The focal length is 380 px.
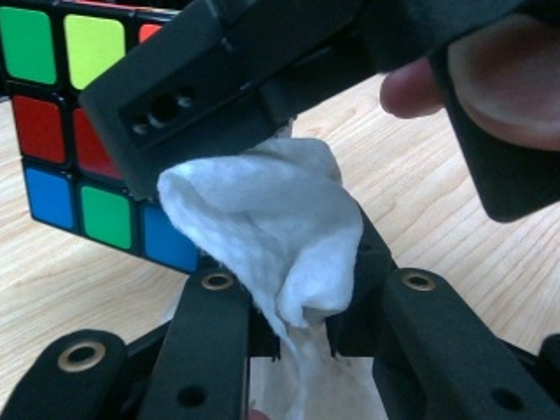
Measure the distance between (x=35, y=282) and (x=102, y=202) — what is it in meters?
0.094

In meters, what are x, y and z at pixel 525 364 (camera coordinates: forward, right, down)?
(0.065, 0.041, 0.026)

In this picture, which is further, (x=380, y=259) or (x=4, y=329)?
(x=4, y=329)

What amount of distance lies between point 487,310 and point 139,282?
164mm

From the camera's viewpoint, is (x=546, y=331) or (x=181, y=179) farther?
(x=546, y=331)

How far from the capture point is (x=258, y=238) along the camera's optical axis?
77 millimetres

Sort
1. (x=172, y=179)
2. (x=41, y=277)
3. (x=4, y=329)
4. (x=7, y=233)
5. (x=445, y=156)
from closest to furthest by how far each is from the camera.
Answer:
(x=172, y=179) < (x=4, y=329) < (x=41, y=277) < (x=7, y=233) < (x=445, y=156)

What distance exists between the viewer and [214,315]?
6.7cm

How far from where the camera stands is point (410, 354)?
0.064 meters

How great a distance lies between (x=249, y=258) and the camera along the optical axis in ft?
0.247

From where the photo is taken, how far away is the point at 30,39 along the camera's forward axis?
10.8 centimetres

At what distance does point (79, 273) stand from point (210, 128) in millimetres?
147

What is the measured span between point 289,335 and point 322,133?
233 millimetres

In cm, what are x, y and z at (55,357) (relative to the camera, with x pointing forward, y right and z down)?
(5.6, -3.4, 2.3)

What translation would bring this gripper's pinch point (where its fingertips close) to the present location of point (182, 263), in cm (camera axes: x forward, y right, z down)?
(0.3, -3.4, 0.9)

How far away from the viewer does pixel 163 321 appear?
16.9cm

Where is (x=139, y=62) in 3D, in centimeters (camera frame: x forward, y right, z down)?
(7.8, -3.0, -3.1)

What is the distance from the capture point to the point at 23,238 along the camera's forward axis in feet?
0.684

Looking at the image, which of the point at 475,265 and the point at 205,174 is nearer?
the point at 205,174

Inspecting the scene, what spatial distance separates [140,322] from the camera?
0.552 ft

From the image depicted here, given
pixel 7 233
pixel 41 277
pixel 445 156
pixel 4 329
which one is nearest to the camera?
pixel 4 329

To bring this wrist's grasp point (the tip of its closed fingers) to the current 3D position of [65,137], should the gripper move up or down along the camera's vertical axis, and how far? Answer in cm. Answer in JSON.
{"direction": "up", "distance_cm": 3.1}

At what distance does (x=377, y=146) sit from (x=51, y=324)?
0.762ft

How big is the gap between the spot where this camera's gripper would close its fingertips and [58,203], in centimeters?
8.7

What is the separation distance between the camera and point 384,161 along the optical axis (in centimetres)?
26.7

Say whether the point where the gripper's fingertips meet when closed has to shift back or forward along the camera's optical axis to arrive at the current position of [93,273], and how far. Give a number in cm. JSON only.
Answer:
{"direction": "forward", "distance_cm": 7.6}

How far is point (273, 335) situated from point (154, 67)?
0.061 metres
